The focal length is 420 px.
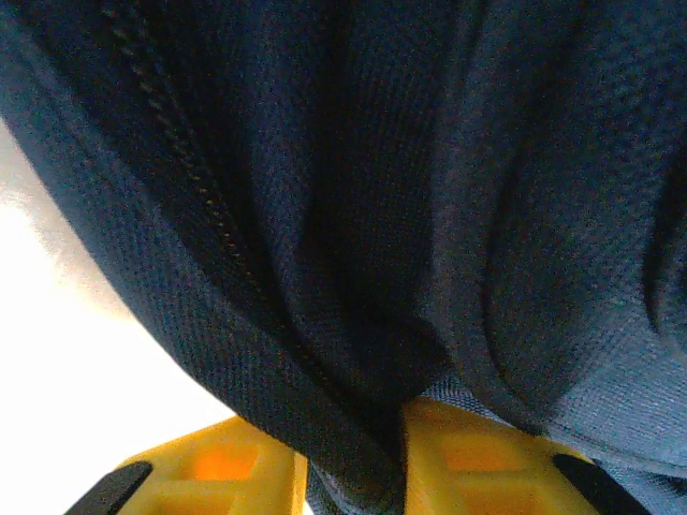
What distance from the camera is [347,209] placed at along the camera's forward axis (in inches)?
2.60

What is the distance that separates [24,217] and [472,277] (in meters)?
0.079

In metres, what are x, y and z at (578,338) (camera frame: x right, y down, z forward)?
(0.033, 0.012, 0.060)

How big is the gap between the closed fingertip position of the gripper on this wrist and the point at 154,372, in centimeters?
4.9

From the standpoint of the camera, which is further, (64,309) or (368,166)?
(64,309)

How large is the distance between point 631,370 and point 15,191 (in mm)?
105

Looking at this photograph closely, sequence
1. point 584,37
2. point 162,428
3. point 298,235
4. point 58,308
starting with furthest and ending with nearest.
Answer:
point 162,428 → point 58,308 → point 298,235 → point 584,37

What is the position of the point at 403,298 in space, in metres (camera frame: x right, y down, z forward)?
(0.010, 0.007, 0.071)

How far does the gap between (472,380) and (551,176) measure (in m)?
0.034

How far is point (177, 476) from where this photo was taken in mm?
61

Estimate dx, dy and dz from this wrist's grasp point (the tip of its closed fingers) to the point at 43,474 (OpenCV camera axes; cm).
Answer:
(-7.6, 1.9, 1.0)

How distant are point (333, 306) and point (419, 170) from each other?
0.025 meters

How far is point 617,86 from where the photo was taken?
0.044 meters

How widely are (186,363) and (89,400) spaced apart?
0.056 meters

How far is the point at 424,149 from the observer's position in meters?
0.056

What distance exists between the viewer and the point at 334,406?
0.218ft

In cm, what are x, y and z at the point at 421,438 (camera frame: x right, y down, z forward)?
(1.3, 3.0, 7.0)

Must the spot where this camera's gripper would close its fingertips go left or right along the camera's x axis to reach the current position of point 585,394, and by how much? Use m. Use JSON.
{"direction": "right", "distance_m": 0.036}

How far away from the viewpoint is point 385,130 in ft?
0.187

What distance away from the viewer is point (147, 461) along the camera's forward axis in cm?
6.4

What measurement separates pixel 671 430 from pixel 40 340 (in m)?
0.120

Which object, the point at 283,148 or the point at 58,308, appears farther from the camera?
the point at 58,308

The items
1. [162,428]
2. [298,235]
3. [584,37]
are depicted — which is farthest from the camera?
[162,428]

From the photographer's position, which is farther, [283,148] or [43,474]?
[43,474]

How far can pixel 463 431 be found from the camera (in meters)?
0.072

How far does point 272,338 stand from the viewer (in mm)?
62
